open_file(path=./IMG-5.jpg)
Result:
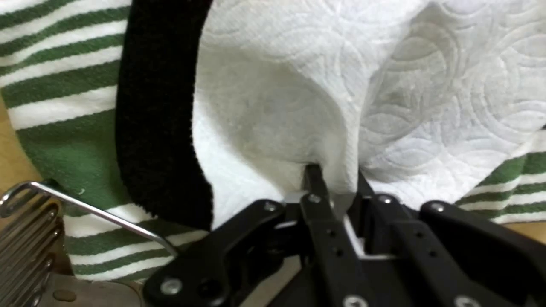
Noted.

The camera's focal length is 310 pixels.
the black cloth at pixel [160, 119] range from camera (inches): 6.7
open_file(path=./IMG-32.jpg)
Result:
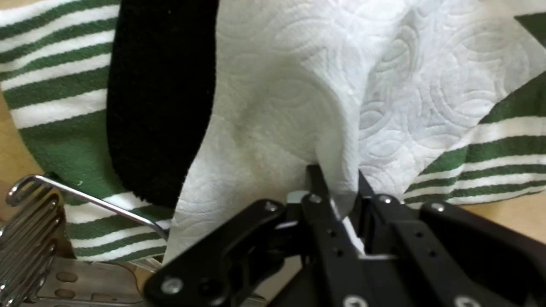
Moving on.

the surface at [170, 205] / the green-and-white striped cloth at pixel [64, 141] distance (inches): 3.0
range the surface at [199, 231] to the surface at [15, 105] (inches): 5.4
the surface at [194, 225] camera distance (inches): 7.5
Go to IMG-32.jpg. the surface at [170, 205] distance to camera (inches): 8.2
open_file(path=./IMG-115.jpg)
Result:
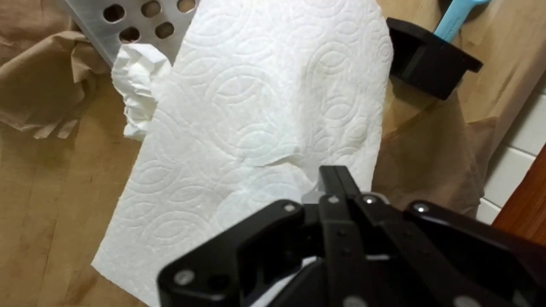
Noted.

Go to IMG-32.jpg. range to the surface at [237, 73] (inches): 6.1
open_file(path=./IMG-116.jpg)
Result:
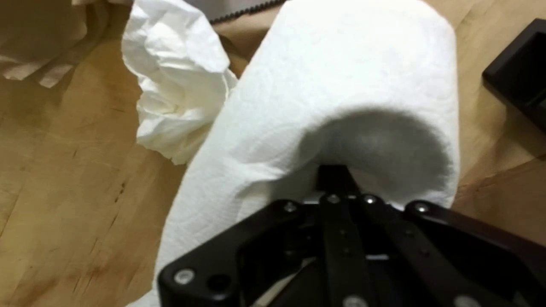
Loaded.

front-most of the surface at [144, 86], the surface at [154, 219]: surface at [144, 86]
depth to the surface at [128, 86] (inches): 7.5
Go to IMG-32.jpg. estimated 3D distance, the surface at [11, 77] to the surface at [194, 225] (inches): 5.6
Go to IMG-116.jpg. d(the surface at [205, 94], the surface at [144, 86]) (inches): 1.4
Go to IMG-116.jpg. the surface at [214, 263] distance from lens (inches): 3.6
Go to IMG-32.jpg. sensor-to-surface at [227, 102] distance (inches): 6.5
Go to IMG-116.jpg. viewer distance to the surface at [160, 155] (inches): 8.4
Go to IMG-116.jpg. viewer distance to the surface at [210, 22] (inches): 6.7
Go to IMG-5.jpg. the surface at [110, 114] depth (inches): 6.8
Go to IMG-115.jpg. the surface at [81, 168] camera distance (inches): 10.9
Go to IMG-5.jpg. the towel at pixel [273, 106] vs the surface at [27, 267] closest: towel at pixel [273, 106]
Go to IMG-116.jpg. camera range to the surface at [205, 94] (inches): 6.0
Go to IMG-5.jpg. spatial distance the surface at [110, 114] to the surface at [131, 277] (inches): 4.1
